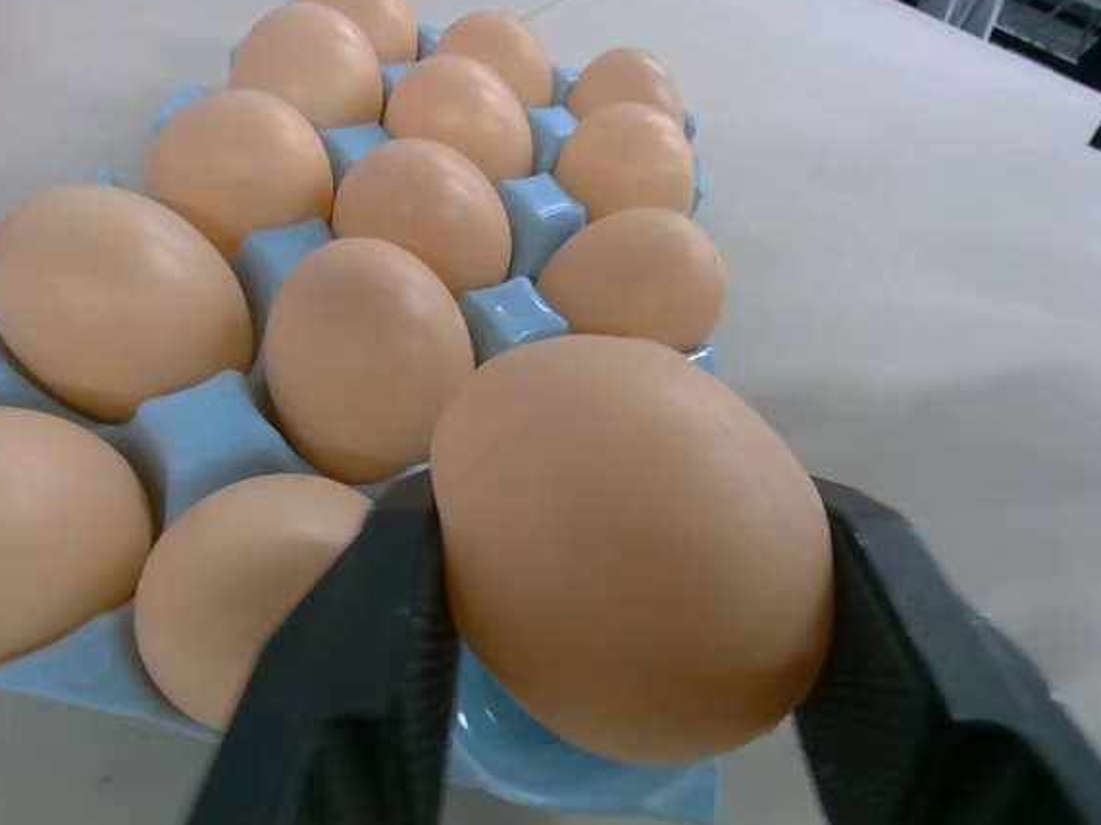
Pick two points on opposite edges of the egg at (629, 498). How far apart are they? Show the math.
Actual span ≈ 4.4 cm
Edge pixels: (604, 337), (670, 761)
Apparent span = √((670 - 604)² + (761 - 337)²) = 429 px
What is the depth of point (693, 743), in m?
0.073
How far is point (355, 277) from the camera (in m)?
0.135
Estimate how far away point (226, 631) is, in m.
0.103
